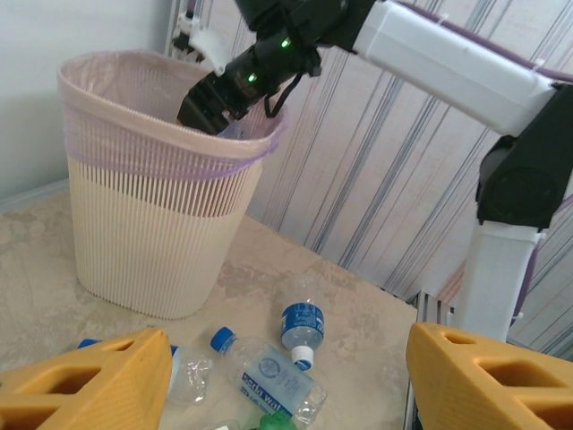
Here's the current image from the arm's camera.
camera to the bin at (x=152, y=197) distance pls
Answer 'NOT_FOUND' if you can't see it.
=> about 38.5cm
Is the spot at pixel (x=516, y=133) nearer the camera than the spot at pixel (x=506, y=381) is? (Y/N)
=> N
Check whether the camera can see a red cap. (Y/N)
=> N
